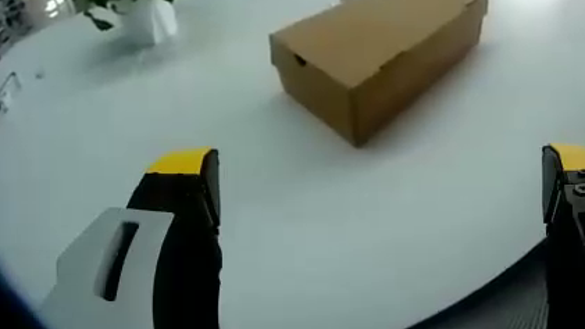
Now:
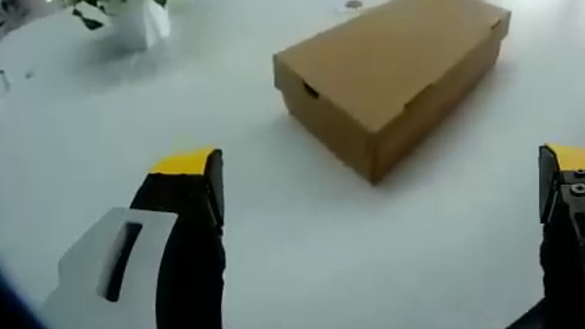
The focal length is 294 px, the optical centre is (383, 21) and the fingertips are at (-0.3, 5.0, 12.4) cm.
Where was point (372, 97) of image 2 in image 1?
[352, 62]
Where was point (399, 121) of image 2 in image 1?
[377, 82]
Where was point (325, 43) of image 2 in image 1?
[315, 23]
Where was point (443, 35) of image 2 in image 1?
[420, 12]
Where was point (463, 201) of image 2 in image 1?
[444, 163]
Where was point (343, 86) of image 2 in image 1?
[328, 55]
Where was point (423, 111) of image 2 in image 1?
[401, 77]
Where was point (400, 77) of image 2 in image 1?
[378, 45]
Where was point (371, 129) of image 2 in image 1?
[349, 86]
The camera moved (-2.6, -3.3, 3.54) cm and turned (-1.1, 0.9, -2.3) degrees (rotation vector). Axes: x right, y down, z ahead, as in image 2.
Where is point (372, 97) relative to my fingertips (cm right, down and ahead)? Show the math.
Same point in image 1: (352, 62)
Lens distortion: small
Without the rotation = (352, 62) rotated by (1.1, -0.9, 2.3) degrees = (346, 55)
Shift in y = 55 - 97 = -42 px
Pixels from centre = 55 - 21 = 34 px
Depth = (focal length · move down - pixels from centre · move ahead) / shift = (294 · (-3.3) - 34 · 3.54) / (-42) = (-970.2 - 120.36) / (-42) = -1090.56 / (-42) = 26.0 cm
Right of the camera ≈ -0.9 cm
Down from the camera ≈ 6.9 cm
From the fingertips = (right, down, depth) - fingertips = (-0.9, 6.9, 26.0) - (-0.3, 5.0, 12.4) = (-0.6, 1.9, 13.6) cm
Between the fingers? no
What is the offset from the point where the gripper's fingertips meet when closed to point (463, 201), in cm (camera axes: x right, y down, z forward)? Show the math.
Same point in image 1: (444, 163)
Lens distortion: too large to triangulate
Depth ≈ 24.0 cm
Right of the camera ≈ 7.8 cm
Down from the camera ≈ 17.7 cm
From the fingertips = (right, down, depth) - fingertips = (7.8, 17.7, 24.0) - (-0.3, 5.0, 12.4) = (8.1, 12.7, 11.6) cm
Between the fingers? no
